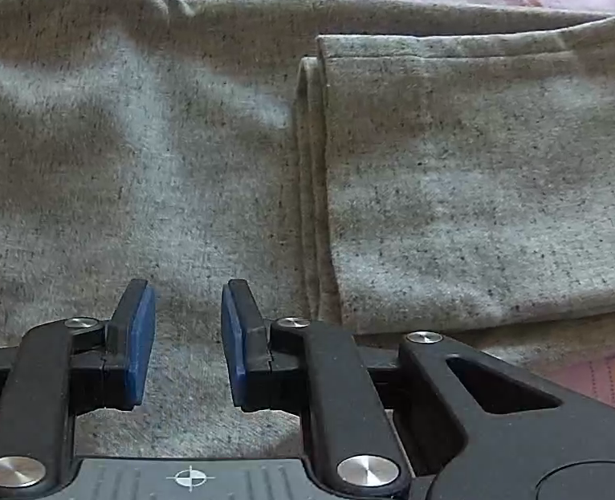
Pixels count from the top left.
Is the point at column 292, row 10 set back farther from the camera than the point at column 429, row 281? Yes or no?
yes

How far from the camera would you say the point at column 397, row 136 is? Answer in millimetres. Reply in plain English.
263 millimetres, roughly.

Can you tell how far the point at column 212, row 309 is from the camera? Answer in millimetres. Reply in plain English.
The camera is 244 millimetres from the point at column 212, row 309.

